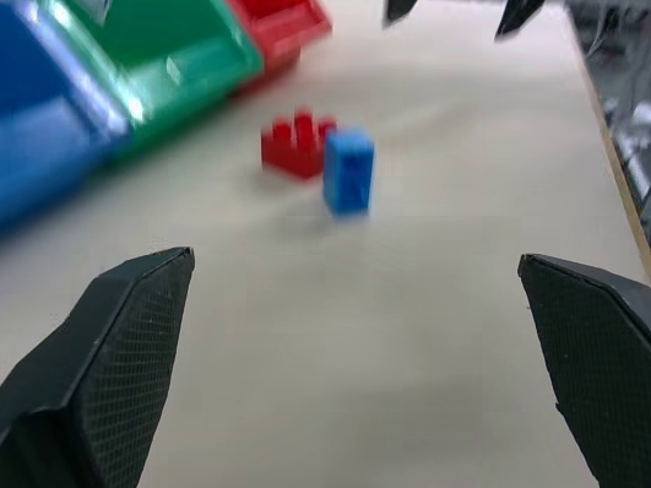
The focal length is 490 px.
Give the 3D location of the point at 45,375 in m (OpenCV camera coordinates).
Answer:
(-0.034, 0.016, 0.059)

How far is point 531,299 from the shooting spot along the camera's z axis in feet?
0.322

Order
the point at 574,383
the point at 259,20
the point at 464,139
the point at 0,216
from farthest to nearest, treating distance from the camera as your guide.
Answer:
the point at 259,20 > the point at 464,139 > the point at 0,216 > the point at 574,383

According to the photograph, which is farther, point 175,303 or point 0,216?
point 0,216

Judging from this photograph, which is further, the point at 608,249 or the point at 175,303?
the point at 608,249

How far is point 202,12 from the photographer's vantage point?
0.307 m

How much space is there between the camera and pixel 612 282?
0.248 ft

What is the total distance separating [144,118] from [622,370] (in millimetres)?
216

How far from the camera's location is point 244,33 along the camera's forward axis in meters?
0.310

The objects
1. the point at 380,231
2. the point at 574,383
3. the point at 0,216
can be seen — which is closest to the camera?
the point at 574,383

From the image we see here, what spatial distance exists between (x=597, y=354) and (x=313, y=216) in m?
0.160

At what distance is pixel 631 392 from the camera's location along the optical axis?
66mm

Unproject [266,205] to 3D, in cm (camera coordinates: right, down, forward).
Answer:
(-2.8, -1.8, 23.0)

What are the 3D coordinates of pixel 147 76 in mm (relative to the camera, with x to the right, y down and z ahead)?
(-89, -84, 238)

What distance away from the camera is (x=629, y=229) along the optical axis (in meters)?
0.225

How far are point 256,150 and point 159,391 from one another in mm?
212

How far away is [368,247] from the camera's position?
0.205 m

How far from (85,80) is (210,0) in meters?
0.131

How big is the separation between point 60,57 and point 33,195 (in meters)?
0.066

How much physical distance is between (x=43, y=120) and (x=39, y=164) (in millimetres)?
21

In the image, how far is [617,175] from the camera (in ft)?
0.881

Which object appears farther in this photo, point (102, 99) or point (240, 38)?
point (240, 38)

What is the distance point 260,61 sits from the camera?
0.315m
